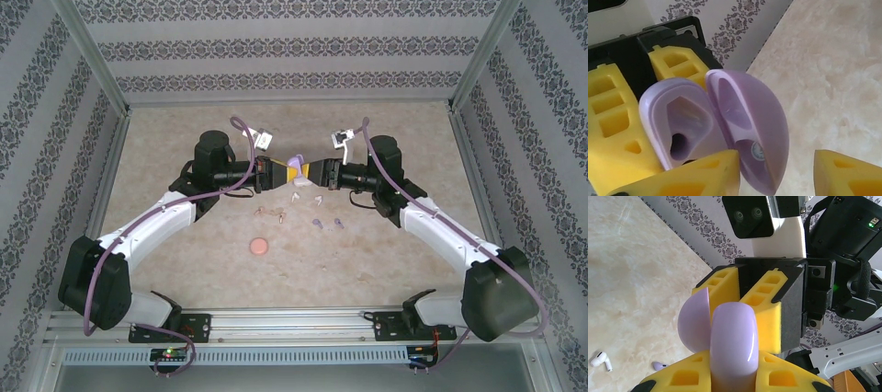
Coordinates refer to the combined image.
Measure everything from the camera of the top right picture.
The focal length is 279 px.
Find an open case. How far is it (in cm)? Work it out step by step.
Position in the image: (683, 126)
Endpoints: (639, 104), (788, 142)
Span in pixels = √((788 − 639)² + (142 − 104)²) = 154 px
Physical span ≈ 5.0 cm
Depth = focal length × physical span ÷ span in pixels = 279 × 5.0 ÷ 154 = 9.1 cm
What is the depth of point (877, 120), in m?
0.361
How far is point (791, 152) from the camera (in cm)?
45.1
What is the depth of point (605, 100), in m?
0.111
